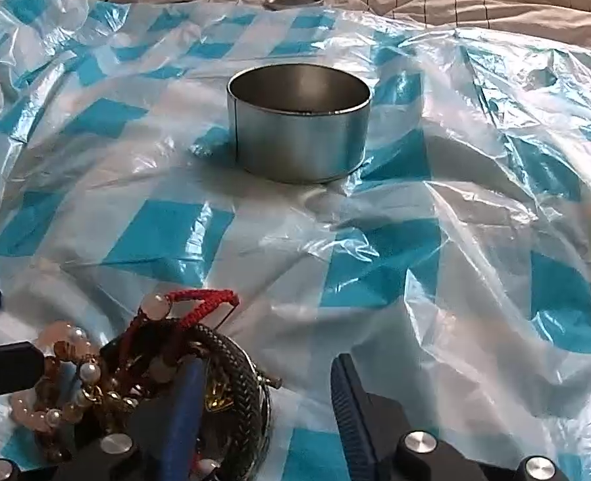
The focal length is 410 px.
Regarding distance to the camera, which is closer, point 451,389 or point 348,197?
point 451,389

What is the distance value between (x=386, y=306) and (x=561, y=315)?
0.097m

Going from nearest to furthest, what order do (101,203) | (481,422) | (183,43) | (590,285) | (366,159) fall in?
1. (481,422)
2. (590,285)
3. (101,203)
4. (366,159)
5. (183,43)

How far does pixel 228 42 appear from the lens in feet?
1.540

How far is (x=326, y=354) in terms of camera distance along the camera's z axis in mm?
165

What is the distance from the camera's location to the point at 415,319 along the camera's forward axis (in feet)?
0.515

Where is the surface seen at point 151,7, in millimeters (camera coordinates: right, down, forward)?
(-236, -401, 575)

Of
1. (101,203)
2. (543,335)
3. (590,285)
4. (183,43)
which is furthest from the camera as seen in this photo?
(183,43)

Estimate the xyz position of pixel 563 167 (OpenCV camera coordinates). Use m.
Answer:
(0.185, -0.053, 0.232)

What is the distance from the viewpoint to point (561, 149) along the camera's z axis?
251mm

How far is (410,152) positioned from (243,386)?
0.671 ft

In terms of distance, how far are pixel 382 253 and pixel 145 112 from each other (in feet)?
0.748

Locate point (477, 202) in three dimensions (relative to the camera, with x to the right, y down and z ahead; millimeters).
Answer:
(106, -23, 219)

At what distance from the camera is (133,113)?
0.303 m

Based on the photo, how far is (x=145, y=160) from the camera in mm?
258

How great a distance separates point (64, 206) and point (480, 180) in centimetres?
26.2

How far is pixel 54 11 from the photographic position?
0.446 m

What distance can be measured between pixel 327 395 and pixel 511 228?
0.443 ft

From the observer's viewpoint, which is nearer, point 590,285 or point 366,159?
point 590,285

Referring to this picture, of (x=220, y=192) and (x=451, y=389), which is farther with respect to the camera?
(x=220, y=192)

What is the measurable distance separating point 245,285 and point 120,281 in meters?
0.064

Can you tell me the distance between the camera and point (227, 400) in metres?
0.131

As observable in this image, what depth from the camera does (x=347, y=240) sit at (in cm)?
20.9
